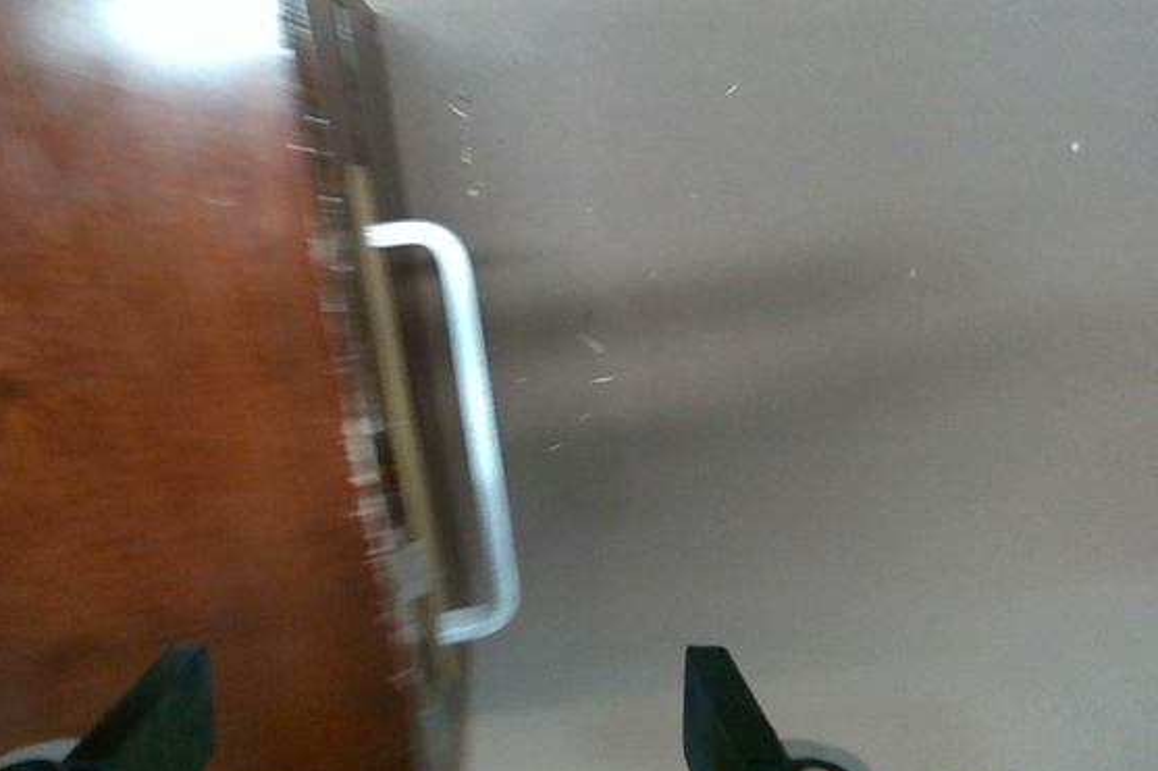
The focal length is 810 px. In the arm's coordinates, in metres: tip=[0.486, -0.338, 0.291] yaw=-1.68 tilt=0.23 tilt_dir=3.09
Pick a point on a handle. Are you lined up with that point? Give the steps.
Handle: at (477, 622)
Going straight down, the gripper lands at: (465, 412)
Offset right in the picture ≈ 0.002 m
Offset up in the picture ≈ -0.088 m
Picture right, in the arm's axes = (cos(yaw), sin(yaw)) = (cos(-1.68), sin(-1.68)) = (-0.109, -0.994)
Picture up, in the arm's axes = (-sin(yaw), cos(yaw)) = (0.994, -0.109)
Move = offset right × picture right + offset up × picture up = 0.002 × (-0.109, -0.994) + (-0.088) × (0.994, -0.109) = (-0.088, 0.008) m
Goal = tip + move = (0.486, -0.338) + (-0.088, 0.008) = (0.398, -0.330) m
Distance to move = √((-0.088)² + 0.008²) = 0.088 m
Lined up (within 0.02 m)? 0.088 ≥ 0.02, so no
